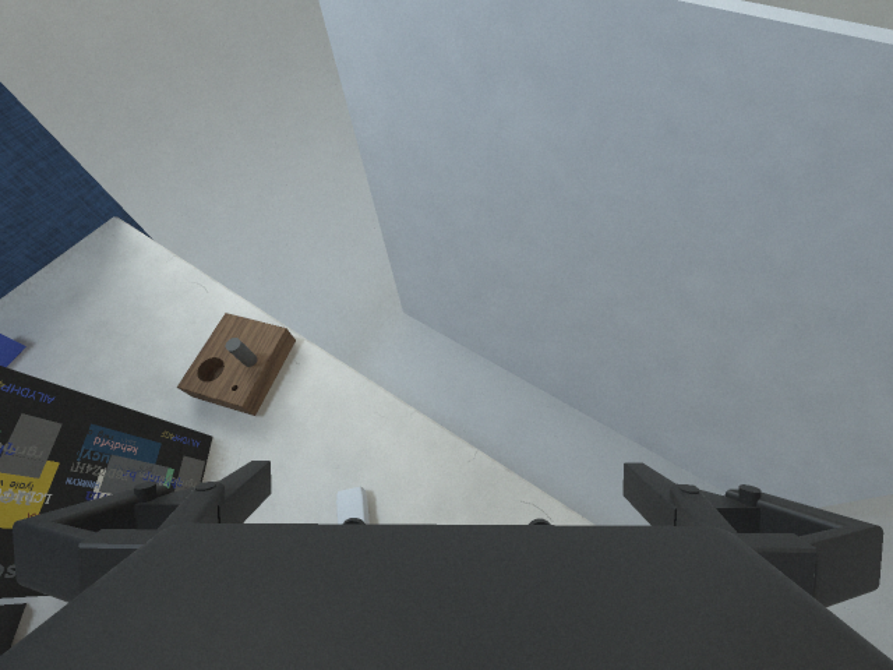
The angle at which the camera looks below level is 60°.
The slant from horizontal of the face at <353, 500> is 2°.
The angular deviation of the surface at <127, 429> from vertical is 14°.
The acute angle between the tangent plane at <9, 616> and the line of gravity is 0°.
